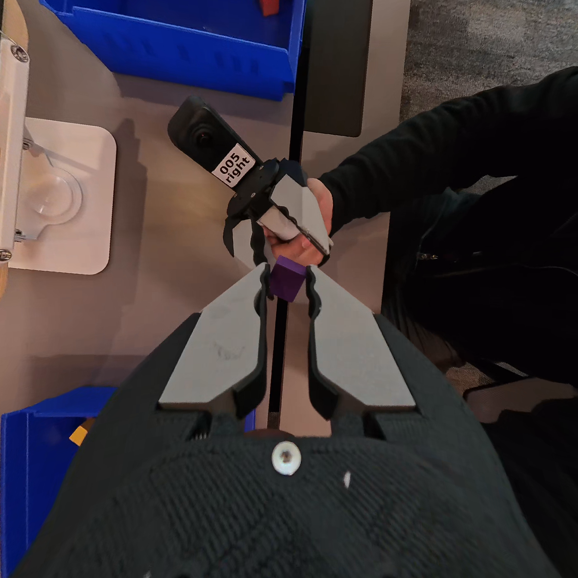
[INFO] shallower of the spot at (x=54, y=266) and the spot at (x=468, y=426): the spot at (x=468, y=426)
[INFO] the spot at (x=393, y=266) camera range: 0.60 m
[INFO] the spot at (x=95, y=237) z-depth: 0.38 m
